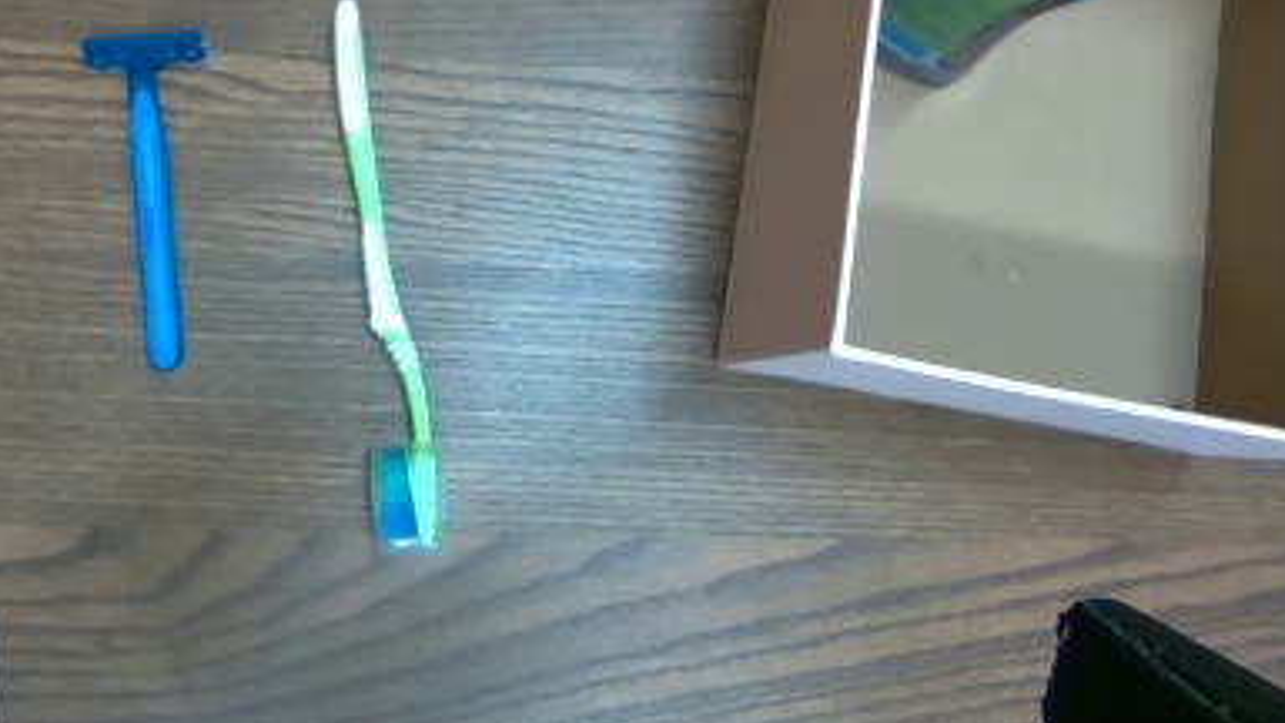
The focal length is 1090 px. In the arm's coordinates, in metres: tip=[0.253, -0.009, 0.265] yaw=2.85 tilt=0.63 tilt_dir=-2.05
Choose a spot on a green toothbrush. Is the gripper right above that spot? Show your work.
Green toothbrush: pixel (399, 466)
Where the gripper would land: (414, 482)
Offset right in the image: about -0.005 m
Offset up in the image: about 0.005 m
Image right, in the arm's axes = (cos(yaw), sin(yaw)) = (cos(2.85), sin(2.85)) = (-0.958, 0.287)
Image up, in the arm's axes = (-sin(yaw), cos(yaw)) = (-0.287, -0.958)
Move = offset right * image right + offset up * image up = -0.005 * (-0.958, 0.287) + 0.005 * (-0.287, -0.958) = (0.003, -0.006) m
Goal = tip + move = (0.253, -0.009) + (0.003, -0.006) = (0.256, -0.015) m
Distance to move = sqrt(0.003^2 + (-0.006)^2) = 0.007 m
Lined up (within 0.02 m)? 0.007 < 0.02, so yes
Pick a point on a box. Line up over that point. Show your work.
Box: pixel (1119, 242)
Where the gripper would land: (414, 482)
Offset right in the image: about 0.264 m
Offset up in the image: about 0.088 m
Image right, in the arm's axes = (cos(yaw), sin(yaw)) = (cos(2.85), sin(2.85)) = (-0.958, 0.287)
Image up, in the arm's axes = (-sin(yaw), cos(yaw)) = (-0.287, -0.958)
Move = offset right * image right + offset up * image up = 0.264 * (-0.958, 0.287) + 0.088 * (-0.287, -0.958) = (-0.278, -0.009) m
Goal = tip + move = (0.253, -0.009) + (-0.278, -0.009) = (-0.025, -0.018) m
Distance to move = sqrt((-0.278)^2 + (-0.009)^2) = 0.278 m
Lined up before moving (within 0.02 m)? 0.278 >= 0.02, so no
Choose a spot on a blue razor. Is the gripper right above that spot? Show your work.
Blue razor: pixel (132, 51)
Where the gripper would land: (414, 482)
Offset right in the image: about -0.098 m
Offset up in the image: about 0.143 m
Image right, in the arm's axes = (cos(yaw), sin(yaw)) = (cos(2.85), sin(2.85)) = (-0.958, 0.287)
Image up, in the arm's axes = (-sin(yaw), cos(yaw)) = (-0.287, -0.958)
Move = offset right * image right + offset up * image up = -0.098 * (-0.958, 0.287) + 0.143 * (-0.287, -0.958) = (0.053, -0.165) m
Goal = tip + move = (0.253, -0.009) + (0.053, -0.165) = (0.306, -0.174) m
Distance to move = sqrt(0.053^2 + (-0.165)^2) = 0.173 m
Lined up (within 0.02 m)? 0.173 >= 0.02, so no
